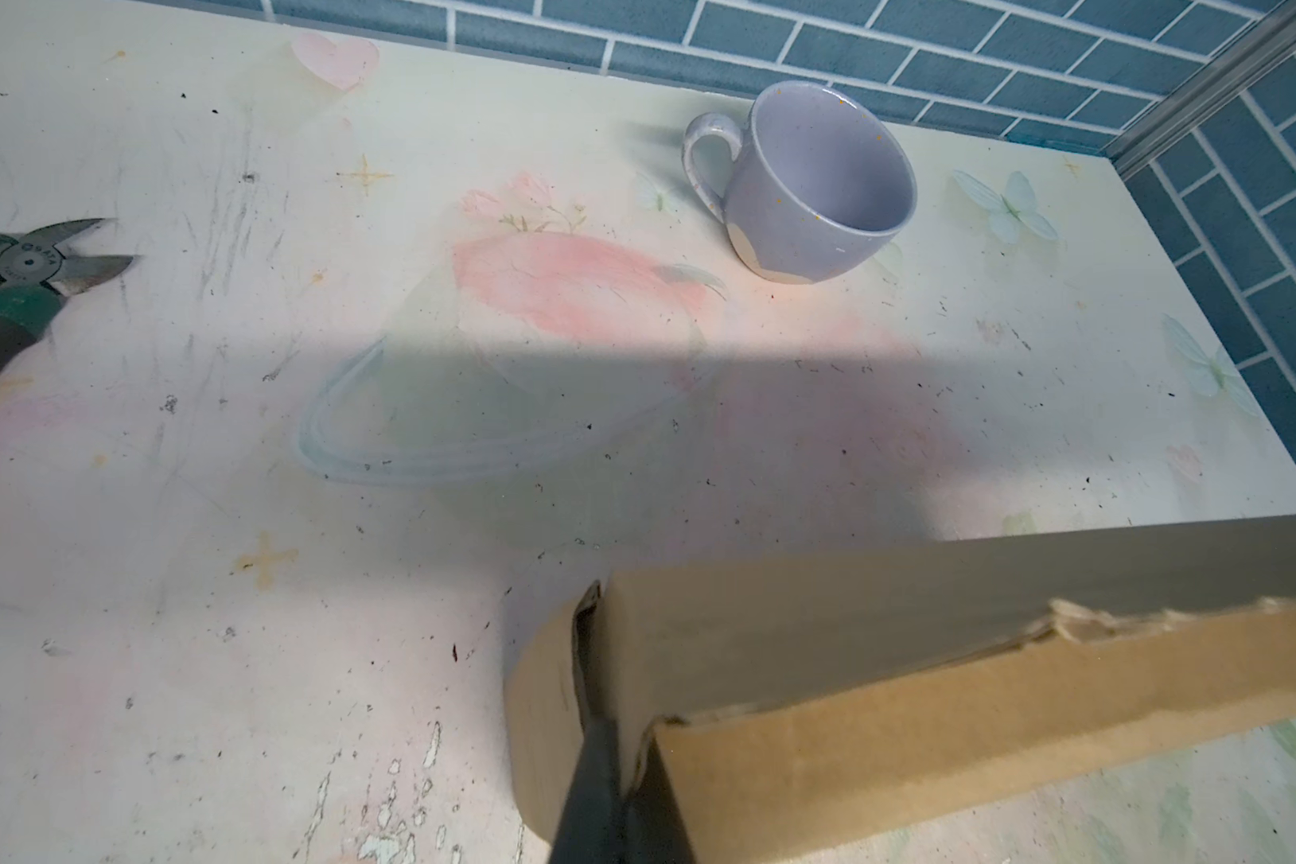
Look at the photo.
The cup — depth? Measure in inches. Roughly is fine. 12
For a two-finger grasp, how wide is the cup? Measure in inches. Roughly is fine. 5
